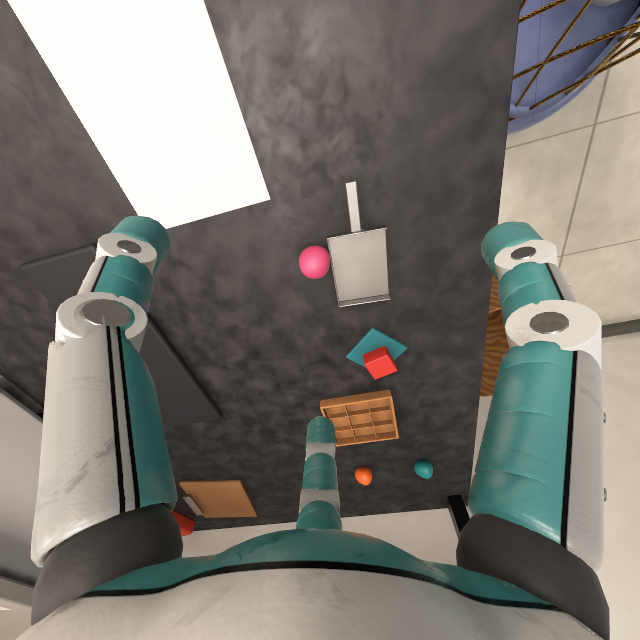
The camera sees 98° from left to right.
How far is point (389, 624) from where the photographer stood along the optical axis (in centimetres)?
2.2

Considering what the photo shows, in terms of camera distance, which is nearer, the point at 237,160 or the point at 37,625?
the point at 37,625

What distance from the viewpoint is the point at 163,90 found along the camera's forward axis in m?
0.329

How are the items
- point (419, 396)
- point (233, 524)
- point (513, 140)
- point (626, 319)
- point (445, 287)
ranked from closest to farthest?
point (445, 287) < point (419, 396) < point (513, 140) < point (233, 524) < point (626, 319)

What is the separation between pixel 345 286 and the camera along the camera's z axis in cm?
47.5

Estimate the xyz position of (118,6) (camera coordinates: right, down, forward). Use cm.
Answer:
(-21.2, -33.0, 29.0)

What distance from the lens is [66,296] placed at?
18.74 inches

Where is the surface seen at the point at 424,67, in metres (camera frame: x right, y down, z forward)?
(0.120, -0.290, 0.316)

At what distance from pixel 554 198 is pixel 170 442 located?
5.331ft

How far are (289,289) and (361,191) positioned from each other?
194 millimetres

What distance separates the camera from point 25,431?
619 mm

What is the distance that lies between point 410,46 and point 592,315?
392mm

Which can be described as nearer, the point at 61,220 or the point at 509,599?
the point at 509,599

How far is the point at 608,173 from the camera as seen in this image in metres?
1.056

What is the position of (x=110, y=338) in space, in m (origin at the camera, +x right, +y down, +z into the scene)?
(-0.047, 0.004, 0.062)

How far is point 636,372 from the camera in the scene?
1.241 m

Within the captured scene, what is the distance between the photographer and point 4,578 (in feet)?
1.723

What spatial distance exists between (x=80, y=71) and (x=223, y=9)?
0.598 ft

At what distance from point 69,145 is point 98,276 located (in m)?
0.451

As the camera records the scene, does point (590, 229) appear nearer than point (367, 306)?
No

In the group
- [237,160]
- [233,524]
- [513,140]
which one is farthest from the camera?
[233,524]

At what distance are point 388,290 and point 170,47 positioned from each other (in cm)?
41.8

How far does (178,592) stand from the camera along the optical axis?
2.9 centimetres
